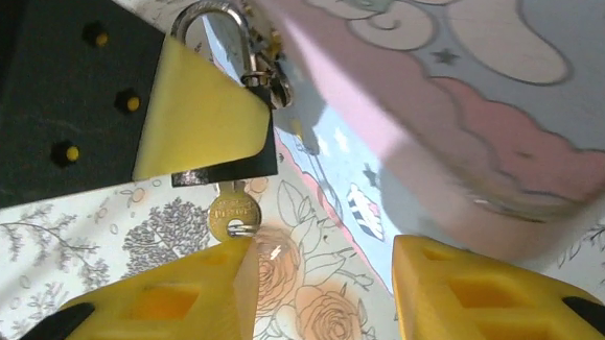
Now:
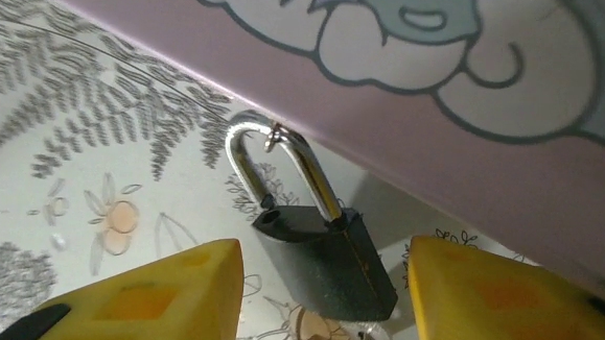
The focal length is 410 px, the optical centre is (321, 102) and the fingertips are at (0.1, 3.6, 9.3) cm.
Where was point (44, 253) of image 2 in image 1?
[208, 207]
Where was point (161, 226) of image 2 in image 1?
[281, 187]
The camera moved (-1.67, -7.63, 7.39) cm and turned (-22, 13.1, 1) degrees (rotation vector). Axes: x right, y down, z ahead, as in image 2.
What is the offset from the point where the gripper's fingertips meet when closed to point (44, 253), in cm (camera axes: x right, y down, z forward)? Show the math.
Same point in image 1: (208, 207)
Lens distortion: small
Without the rotation = (208, 207) rotated by (22, -13.1, -1) degrees = (102, 52)
Disparity in y = 52 − 253 = -201 px
Pixels from centre = 52 − 102 = -50 px
Depth = (focal length × move down − pixels from centre × move ahead) ÷ disparity = (410 × (-7.63) − (-50) × 7.39) ÷ (-201) = (-3128.3 − (-369.5)) ÷ (-201) = -2758.8 ÷ (-201) = 13.7 cm
Right of the camera ≈ -9.4 cm
Down from the camera ≈ 5.1 cm
Offset = (right, down, depth) − fingertips = (-9.4, 5.1, 13.7) − (0.1, 3.6, 9.3) = (-9.5, 1.5, 4.4) cm
If I closed now, would that point be between the fingertips? no
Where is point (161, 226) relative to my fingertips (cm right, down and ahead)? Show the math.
Same point in image 1: (281, 187)
Lens distortion: small
Without the rotation = (281, 187) rotated by (22, -13.1, -1) degrees = (182, 29)
Disparity in y = 29 − 226 = -197 px
Pixels from centre = 29 − 102 = -73 px
Depth = (focal length × move down − pixels from centre × move ahead) ÷ disparity = (410 × (-7.63) − (-73) × 7.39) ÷ (-197) = (-3128.3 − (-539.47)) ÷ (-197) = -2588.83 ÷ (-197) = 13.1 cm
Right of the camera = (x − centre x) × depth ÷ focal length = (161 − 321) × 13.1 ÷ 410 = -5.1 cm
Down from the camera = (y − centre y) × depth ÷ focal length = (226 − 102) × 13.1 ÷ 410 = 4.0 cm
Offset = (right, down, depth) − fingertips = (-5.1, 4.0, 13.1) − (0.1, 3.6, 9.3) = (-5.2, 0.4, 3.8) cm
If I closed now, would that point be between the fingertips? no
